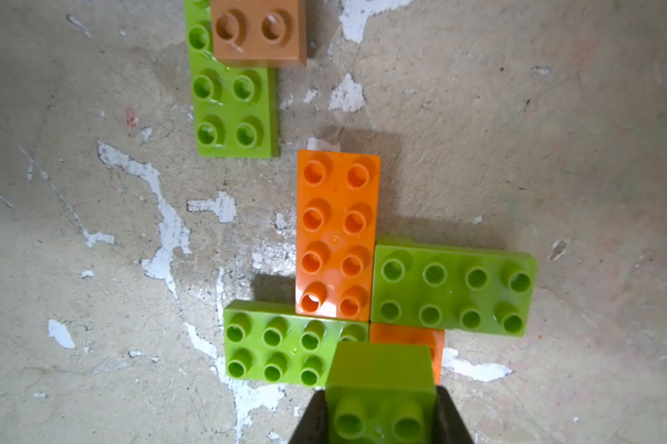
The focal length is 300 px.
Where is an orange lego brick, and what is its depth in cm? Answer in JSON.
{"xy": [337, 177], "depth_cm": 11.3}
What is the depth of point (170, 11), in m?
0.122
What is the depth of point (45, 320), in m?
0.158
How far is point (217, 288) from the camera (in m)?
0.148
